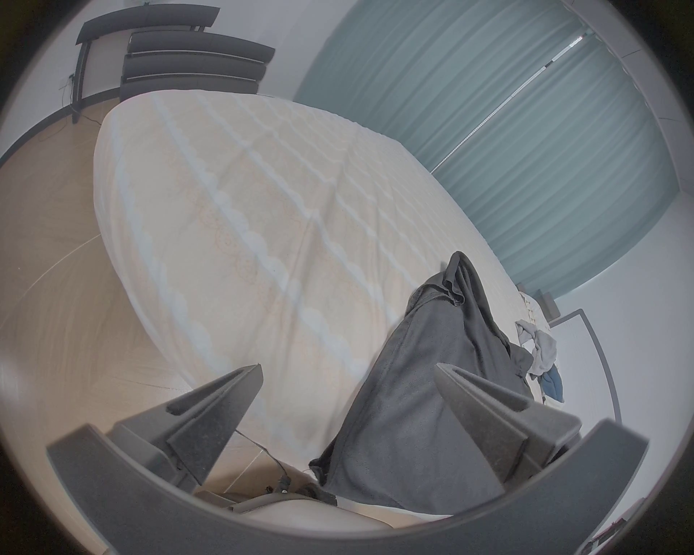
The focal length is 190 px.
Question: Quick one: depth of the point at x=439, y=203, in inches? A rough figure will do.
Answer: Approximately 26 in.

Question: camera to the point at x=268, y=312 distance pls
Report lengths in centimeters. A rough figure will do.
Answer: Approximately 13 cm.

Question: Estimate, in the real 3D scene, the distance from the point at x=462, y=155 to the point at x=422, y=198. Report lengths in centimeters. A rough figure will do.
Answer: Approximately 115 cm.

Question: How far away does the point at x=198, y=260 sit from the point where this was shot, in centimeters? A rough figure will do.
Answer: Approximately 11 cm.

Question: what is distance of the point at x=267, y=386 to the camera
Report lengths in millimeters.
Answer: Approximately 104 mm.

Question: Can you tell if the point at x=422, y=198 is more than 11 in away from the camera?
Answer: Yes.

